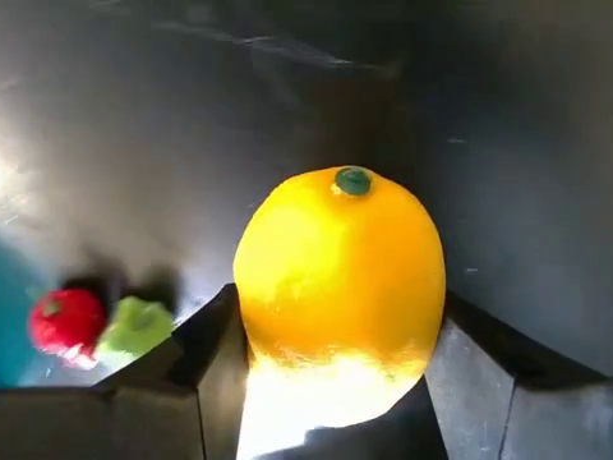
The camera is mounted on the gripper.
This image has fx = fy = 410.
Query: Report the point-to-point distance between the point at [446, 355] and the yellow lemon at pixel [339, 275]. [centimetres] Return JSON.
Result: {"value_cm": 2.8}
Query: Which has the larger depth value, the point at [379, 235] or the point at [517, 288]? Return JSON.
Result: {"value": "point at [517, 288]"}
Query: distance from camera to the yellow lemon at pixel [339, 275] in centimetres? Return JSON.
Result: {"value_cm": 7.7}
Query: From the camera, how far is the point at [51, 366] in centimetres? Return JSON.
Result: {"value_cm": 20.7}
Query: Give me the range from the camera to the point at [581, 56]. [centimetres] Return JSON.
Result: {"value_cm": 9.7}
Query: How far into the scene is the point at [483, 97], counting from the camera in centimetres? Return JSON.
Result: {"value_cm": 10.5}
